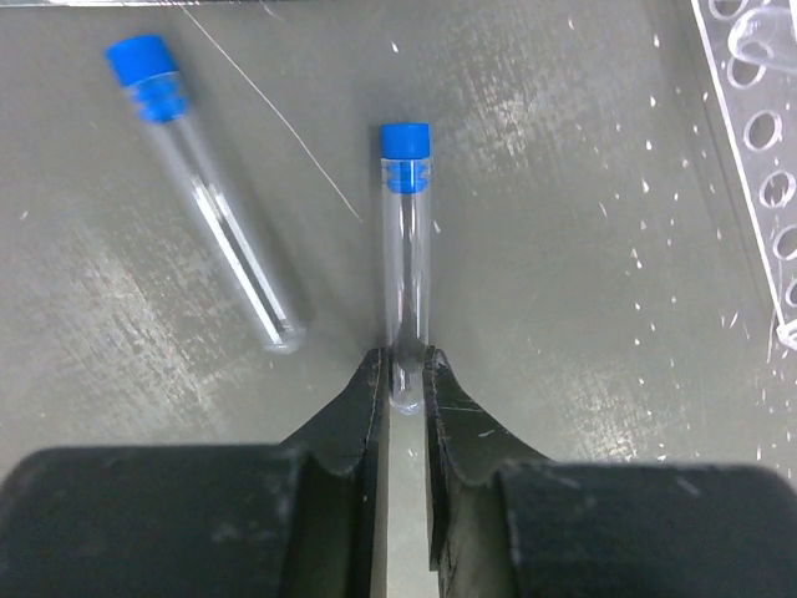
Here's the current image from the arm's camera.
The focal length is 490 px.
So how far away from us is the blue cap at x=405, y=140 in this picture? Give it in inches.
4.8 in
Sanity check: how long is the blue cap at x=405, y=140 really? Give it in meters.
0.012 m
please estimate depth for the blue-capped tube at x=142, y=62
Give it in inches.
4.5 in
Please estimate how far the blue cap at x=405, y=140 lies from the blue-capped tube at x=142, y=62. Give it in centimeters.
6.4 cm
